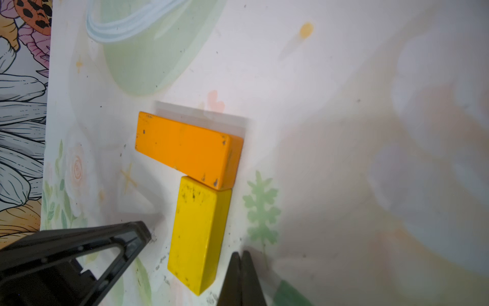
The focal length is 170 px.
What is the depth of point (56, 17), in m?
0.267
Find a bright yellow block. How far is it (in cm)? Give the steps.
Position in the image: (202, 204)
Edge pixels: (187, 286), (206, 186)
Span in the image = sqrt((206 - 187)^2 + (286 - 186)^2) = 102 px
Real span: about 6.0 cm
Distance from the camera = focal length * real span / span in the image = 170 * 6.0 / 102 = 10.0 cm
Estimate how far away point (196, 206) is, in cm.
9.8
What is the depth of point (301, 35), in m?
0.079
